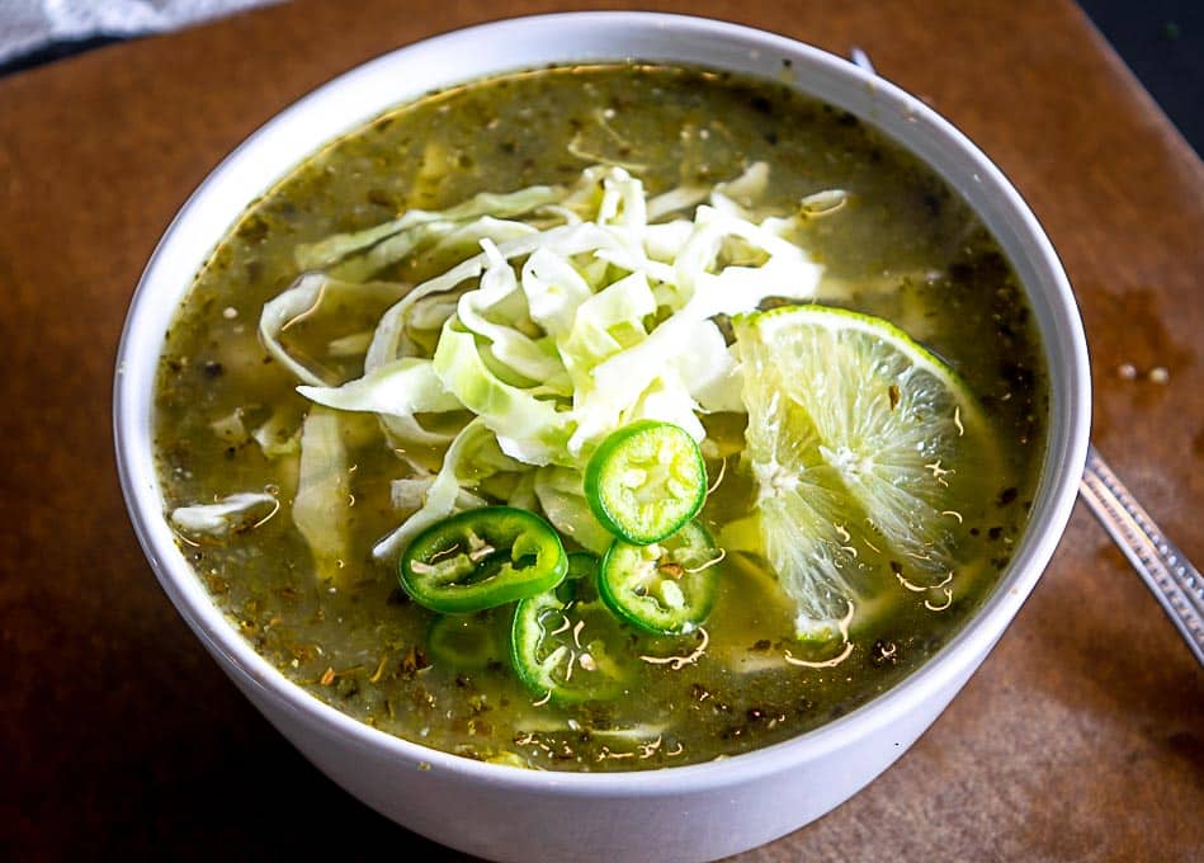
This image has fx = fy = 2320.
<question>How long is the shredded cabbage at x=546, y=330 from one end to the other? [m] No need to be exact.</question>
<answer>about 0.10 meters</answer>
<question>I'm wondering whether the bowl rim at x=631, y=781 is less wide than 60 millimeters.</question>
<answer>nope</answer>
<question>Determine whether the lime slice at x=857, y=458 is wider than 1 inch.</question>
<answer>yep</answer>
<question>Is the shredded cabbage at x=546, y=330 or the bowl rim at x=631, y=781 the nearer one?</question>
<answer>the bowl rim</answer>
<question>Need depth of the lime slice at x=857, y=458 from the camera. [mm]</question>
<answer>about 367 millimeters</answer>
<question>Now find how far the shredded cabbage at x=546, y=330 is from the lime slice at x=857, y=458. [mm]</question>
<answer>about 56 millimeters</answer>
